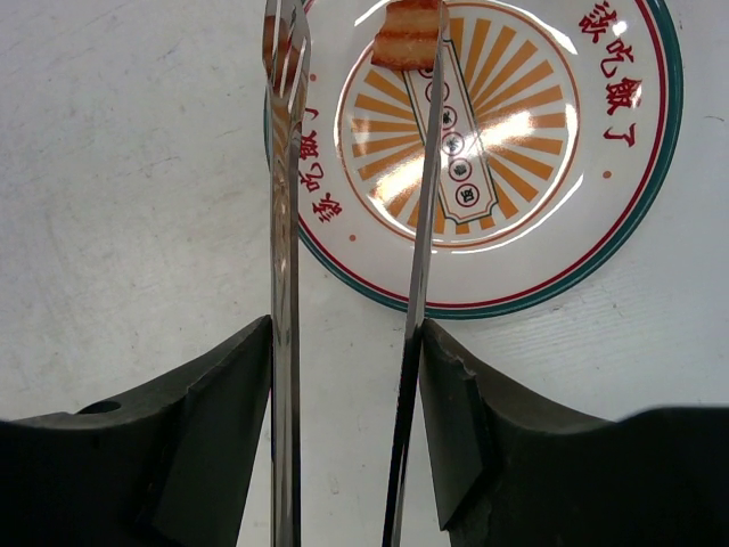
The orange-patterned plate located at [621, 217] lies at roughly 21.2 cm from the camera.
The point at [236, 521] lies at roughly 10.6 cm from the camera.
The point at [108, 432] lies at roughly 5.4 cm from the camera.
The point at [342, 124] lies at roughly 24.7 cm from the camera.
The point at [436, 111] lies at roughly 23.3 cm from the camera.
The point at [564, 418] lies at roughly 7.1 cm from the camera.
